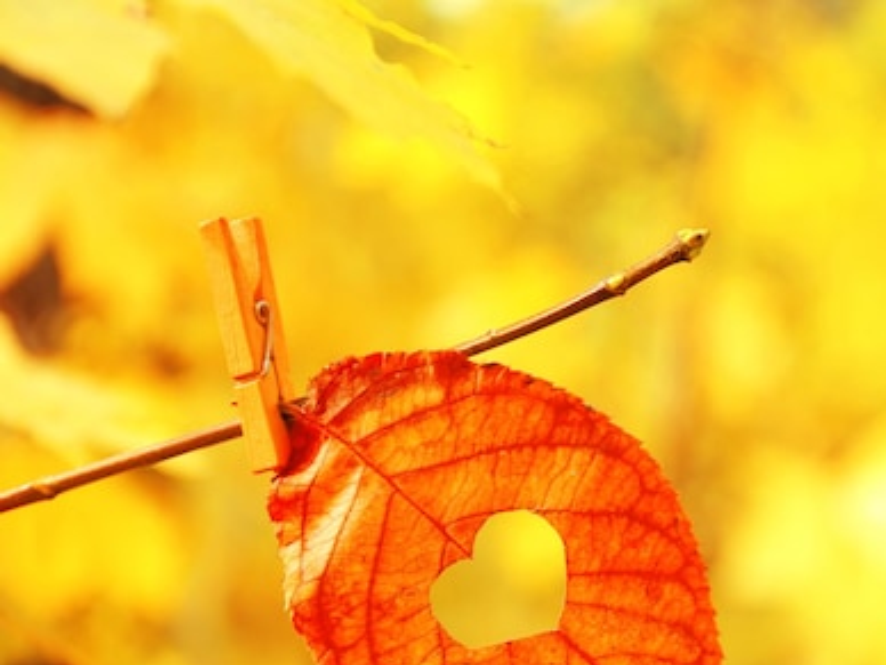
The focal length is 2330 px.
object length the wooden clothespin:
44 millimeters
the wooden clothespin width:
10 millimeters
